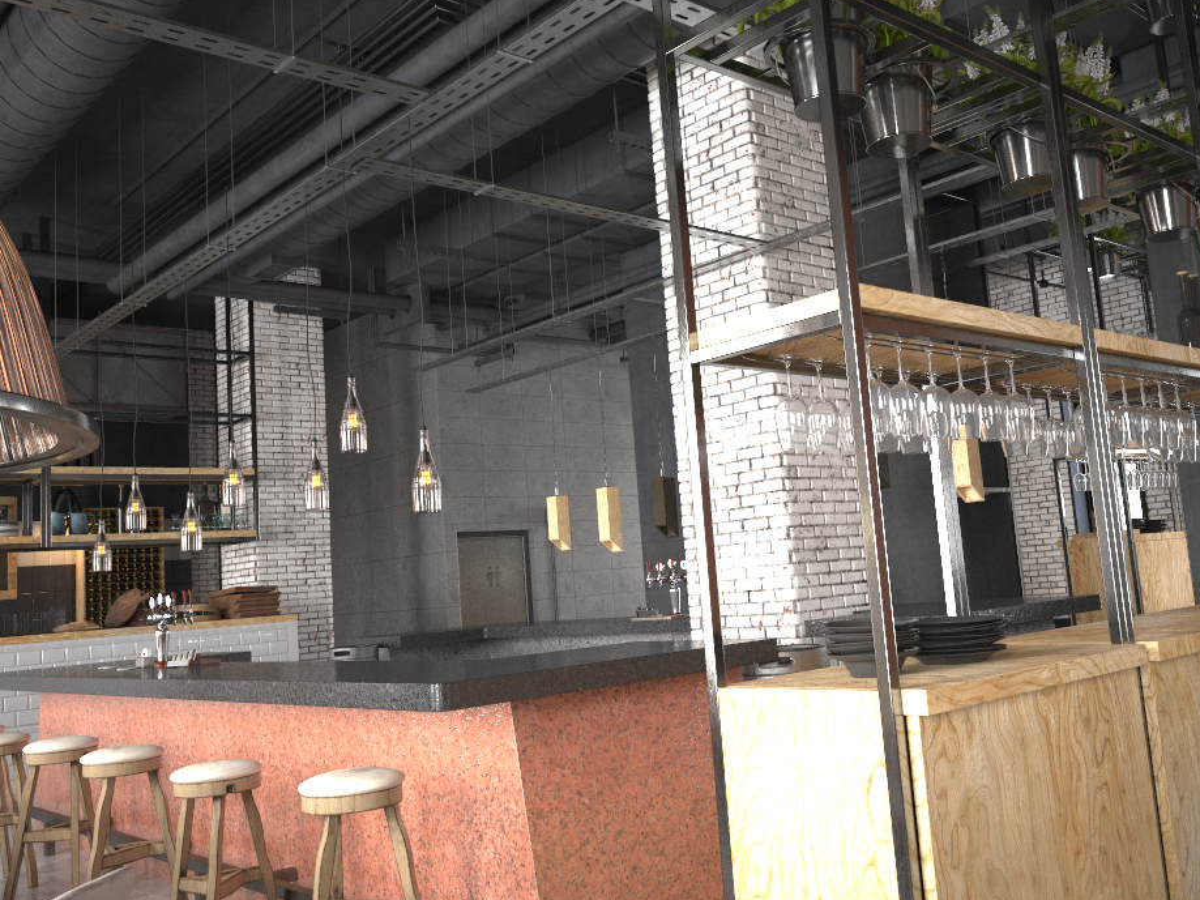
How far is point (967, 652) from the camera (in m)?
3.345
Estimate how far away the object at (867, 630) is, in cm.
314.9
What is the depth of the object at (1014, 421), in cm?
411.5
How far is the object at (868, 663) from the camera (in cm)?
314.1
